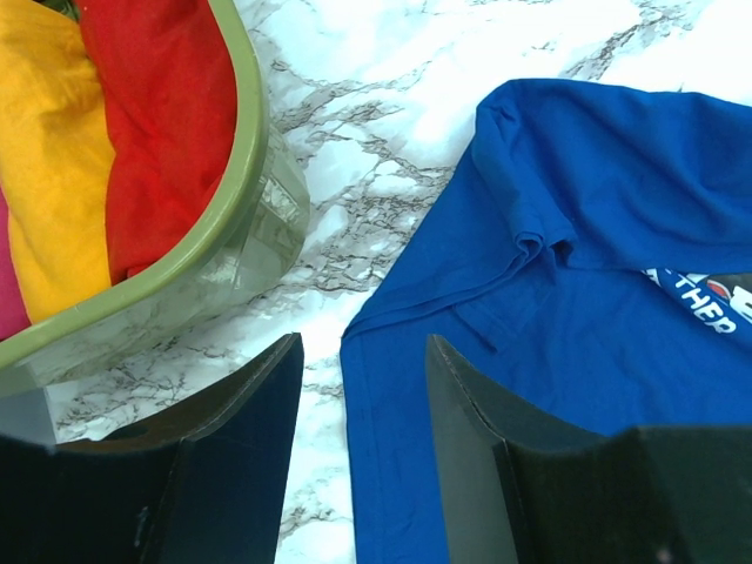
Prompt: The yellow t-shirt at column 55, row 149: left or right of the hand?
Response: left

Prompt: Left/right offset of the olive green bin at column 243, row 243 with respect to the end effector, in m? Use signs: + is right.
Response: -0.056

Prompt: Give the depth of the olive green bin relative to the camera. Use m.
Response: 0.211

